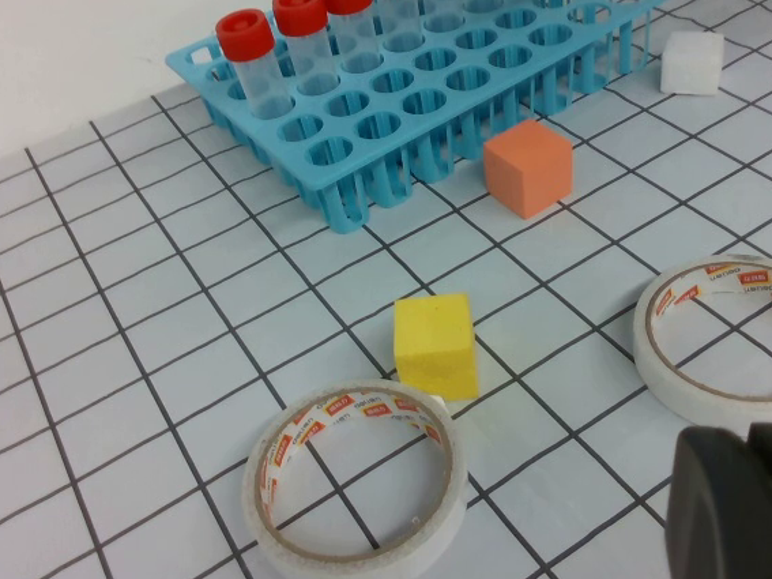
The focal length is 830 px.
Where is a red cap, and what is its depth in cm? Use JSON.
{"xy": [298, 7], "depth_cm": 46.0}
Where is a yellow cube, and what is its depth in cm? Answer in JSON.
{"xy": [435, 338], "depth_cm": 35.9}
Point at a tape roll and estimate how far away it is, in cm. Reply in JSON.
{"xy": [383, 570], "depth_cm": 30.6}
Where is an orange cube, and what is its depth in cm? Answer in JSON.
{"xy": [528, 158], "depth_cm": 44.6}
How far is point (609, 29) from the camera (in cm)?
50.9
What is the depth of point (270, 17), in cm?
59.5
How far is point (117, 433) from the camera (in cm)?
39.0
